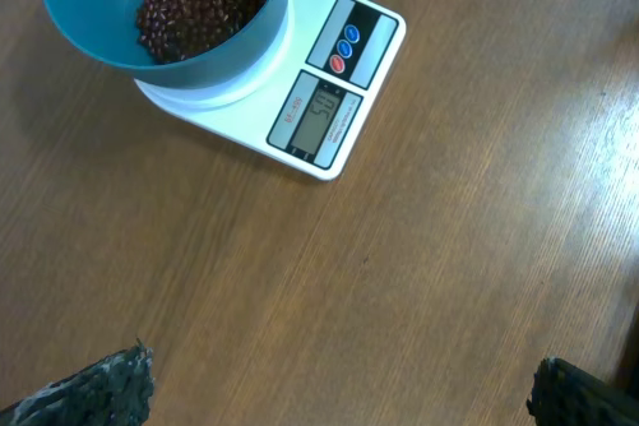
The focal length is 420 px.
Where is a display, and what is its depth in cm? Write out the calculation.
Location: (324, 106)
Edges: (302, 149), (330, 93)
Apparent size = √((330 − 302)² + (149 − 93)²) = 63 px
Real size ≈ 5.1 cm
Distance = focal length × real size / apparent size = 420 × 5.1 / 63 = 34.0 cm
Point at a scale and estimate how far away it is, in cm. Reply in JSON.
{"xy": [290, 109], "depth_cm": 33.0}
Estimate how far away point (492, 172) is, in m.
0.33
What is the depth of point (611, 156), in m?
0.33
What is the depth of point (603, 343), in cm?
30.5
